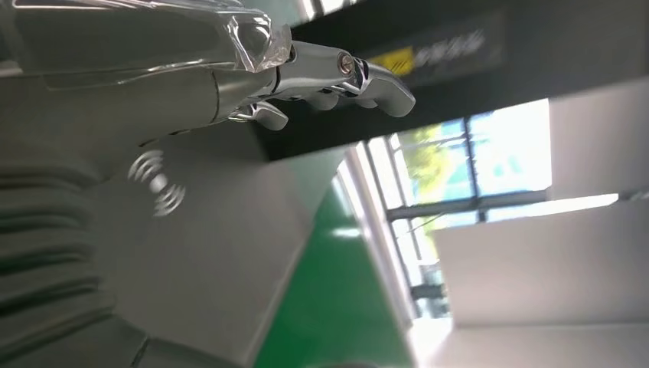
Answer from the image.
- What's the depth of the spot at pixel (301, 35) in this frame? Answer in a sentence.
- The spot at pixel (301, 35) is at a depth of 34.6 centimetres.
